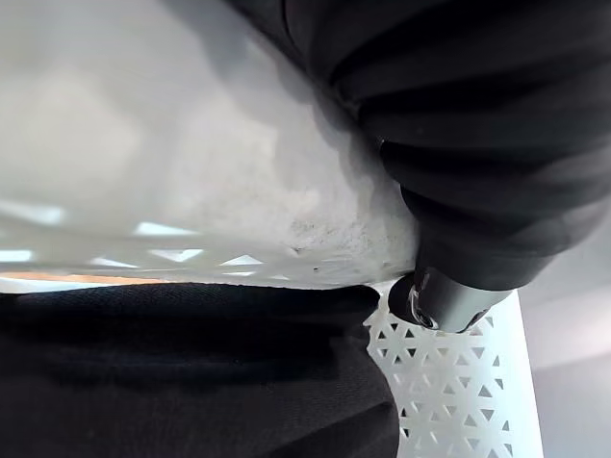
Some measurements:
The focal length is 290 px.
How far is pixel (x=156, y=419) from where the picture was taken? 7.8cm
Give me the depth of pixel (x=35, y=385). 7.5cm
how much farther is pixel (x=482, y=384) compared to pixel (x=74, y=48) 8.8cm
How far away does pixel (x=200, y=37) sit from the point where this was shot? 4.5cm
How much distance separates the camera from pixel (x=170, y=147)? 5.0cm
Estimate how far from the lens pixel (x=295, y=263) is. 7.7cm
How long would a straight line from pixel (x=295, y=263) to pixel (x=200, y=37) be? 5.1cm
